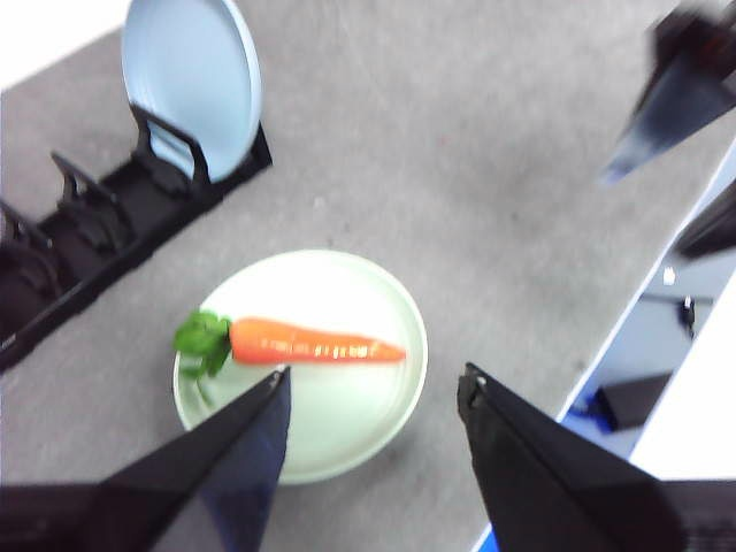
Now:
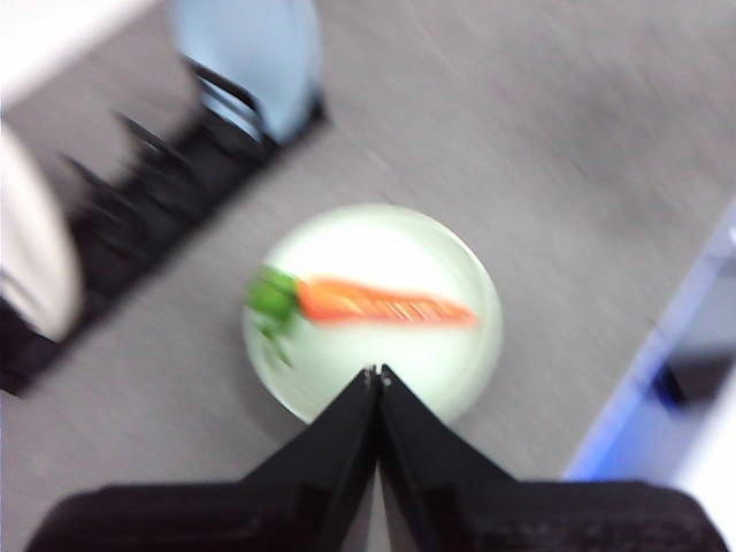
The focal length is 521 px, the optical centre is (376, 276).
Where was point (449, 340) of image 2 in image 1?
[382, 384]
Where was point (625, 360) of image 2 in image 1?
[556, 405]
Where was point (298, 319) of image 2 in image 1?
[227, 359]
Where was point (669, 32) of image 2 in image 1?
[598, 94]
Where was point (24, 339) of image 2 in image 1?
out of view
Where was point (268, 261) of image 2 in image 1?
[199, 300]
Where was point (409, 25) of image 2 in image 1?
[356, 76]
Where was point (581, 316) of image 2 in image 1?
[514, 361]
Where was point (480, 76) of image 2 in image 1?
[421, 126]
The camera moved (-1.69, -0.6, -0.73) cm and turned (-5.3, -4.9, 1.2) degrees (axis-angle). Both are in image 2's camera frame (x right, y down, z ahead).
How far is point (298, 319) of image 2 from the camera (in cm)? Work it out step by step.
Same point in image 1: (227, 359)
Lens distortion: small
With the camera's turn undone = (227, 359) rotated by (5.3, 4.9, -1.2) degrees = (277, 312)
Shift in x = 277 - 298 = -21 px
Pixels from centre = 277 - 376 = -99 px
Depth = (focal length * move right - pixels from centre * move ahead) / shift = (521 * (-1.69) - (-99) * (-0.73)) / (-21) = (-880.49 - 72.27) / (-21) = -952.76 / (-21) = 45.4 cm
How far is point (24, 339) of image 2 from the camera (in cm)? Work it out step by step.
Same point in image 1: out of view, so can't triangulate
Estimated depth ≈ 45.3 cm
